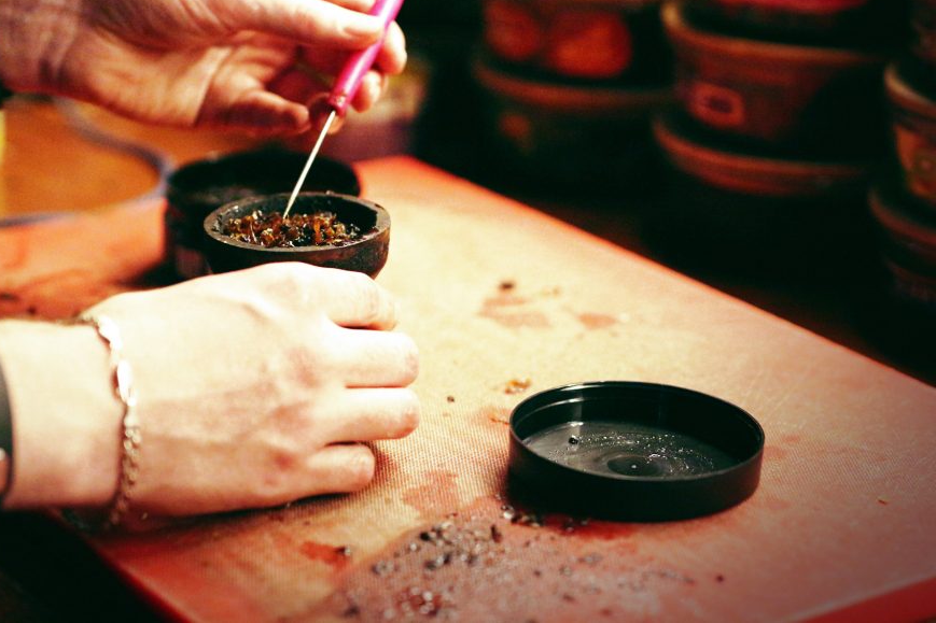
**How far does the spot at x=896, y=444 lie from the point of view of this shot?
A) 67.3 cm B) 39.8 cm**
A) 67.3 cm

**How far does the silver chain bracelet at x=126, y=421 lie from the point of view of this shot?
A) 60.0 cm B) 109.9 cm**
A) 60.0 cm

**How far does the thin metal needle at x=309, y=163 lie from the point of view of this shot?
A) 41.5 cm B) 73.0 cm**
B) 73.0 cm

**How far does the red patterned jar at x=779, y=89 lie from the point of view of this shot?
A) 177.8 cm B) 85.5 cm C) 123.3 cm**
B) 85.5 cm

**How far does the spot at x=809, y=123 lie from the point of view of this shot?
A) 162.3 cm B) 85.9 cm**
B) 85.9 cm

